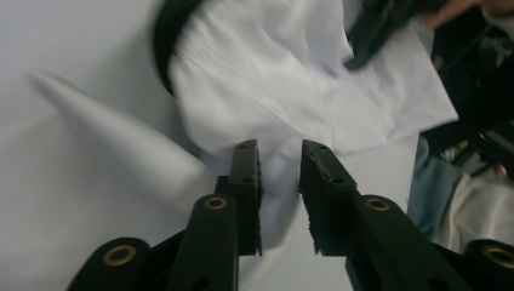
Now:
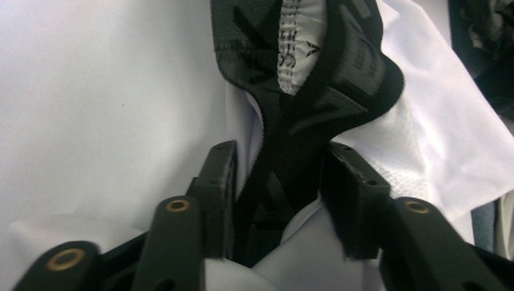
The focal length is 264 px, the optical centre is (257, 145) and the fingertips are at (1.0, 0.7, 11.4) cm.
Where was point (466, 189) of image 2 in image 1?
[412, 120]
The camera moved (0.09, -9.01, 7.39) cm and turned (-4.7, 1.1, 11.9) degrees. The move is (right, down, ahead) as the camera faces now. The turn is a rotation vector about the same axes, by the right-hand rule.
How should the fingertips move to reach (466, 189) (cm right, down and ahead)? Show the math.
In image 1: (412, 120)
Lens distortion: small
Corrected for the turn = (412, 120) rotated by (4.7, -1.1, -11.9) degrees = (397, 67)
Parallax in y = 67 - 189 = -122 px
Pixels from centre = 67 - 145 = -78 px
Depth = (focal length * move down - pixels from centre * move ahead) / parallax = (264 * (-9.01) - (-78) * 7.39) / (-122) = (-2378.64 - (-576.42)) / (-122) = -1802.22 / (-122) = 14.8 cm
Right of the camera ~ 11.9 cm
Down from the camera ~ 2.5 cm
From the fingertips = (right, down, depth) - fingertips = (11.9, 2.5, 14.8) - (1.0, 0.7, 11.4) = (10.9, 1.8, 3.4) cm
Between the fingers? no
